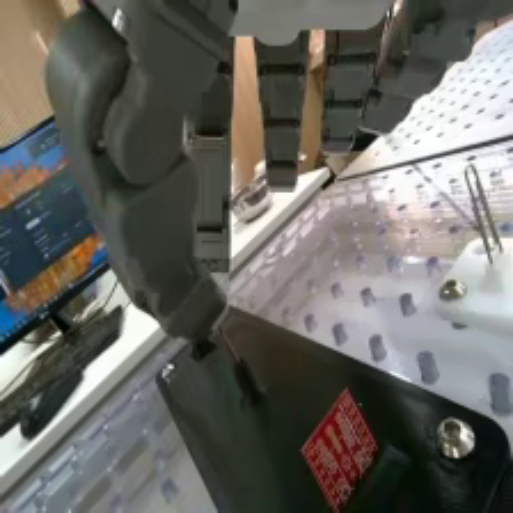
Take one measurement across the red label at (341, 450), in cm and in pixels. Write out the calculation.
Actual size ≈ 1.9 cm
Opposite edges: (315, 432), (367, 469)
Size in the image = √((367 - 315)² + (469 - 432)²) = 64 px
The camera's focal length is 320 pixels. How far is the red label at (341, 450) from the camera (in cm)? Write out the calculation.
Distance = focal length · actual size / size in the image = 320 · 1.9 / 64 = 9.5 cm
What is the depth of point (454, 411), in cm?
9.4
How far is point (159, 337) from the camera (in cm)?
55.3
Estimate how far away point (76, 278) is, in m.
0.811
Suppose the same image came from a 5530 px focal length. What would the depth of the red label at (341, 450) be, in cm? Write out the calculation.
Distance = focal length · actual size / size in the image = 5530 · 1.9 / 64 = 164.2 cm
